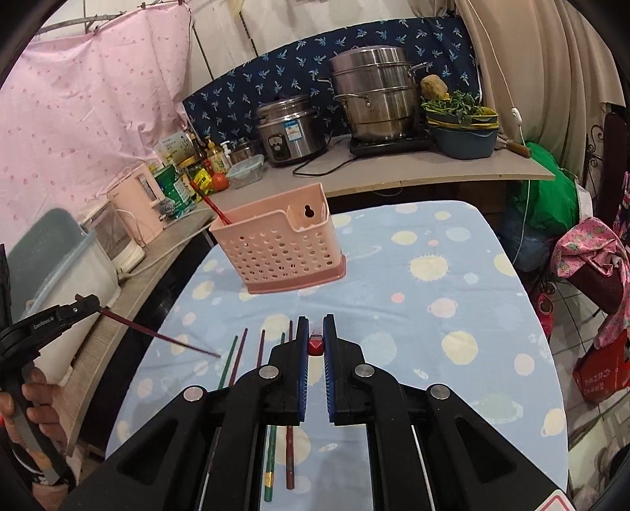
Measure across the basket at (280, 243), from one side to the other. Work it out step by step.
Physical span ~ 15.8 cm
Edges: (263, 199), (292, 289)
Apparent span = sqrt((292 - 263)**2 + (289 - 199)**2) = 95 px
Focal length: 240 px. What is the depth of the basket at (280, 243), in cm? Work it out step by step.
Distance = focal length * physical span / apparent span = 240 * 15.8 / 95 = 39.9 cm
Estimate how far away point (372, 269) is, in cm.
38.8
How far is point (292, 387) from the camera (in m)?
0.070
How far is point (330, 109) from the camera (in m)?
0.960
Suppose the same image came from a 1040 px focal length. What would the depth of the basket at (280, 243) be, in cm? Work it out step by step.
Distance = focal length * physical span / apparent span = 1040 * 15.8 / 95 = 173.0 cm
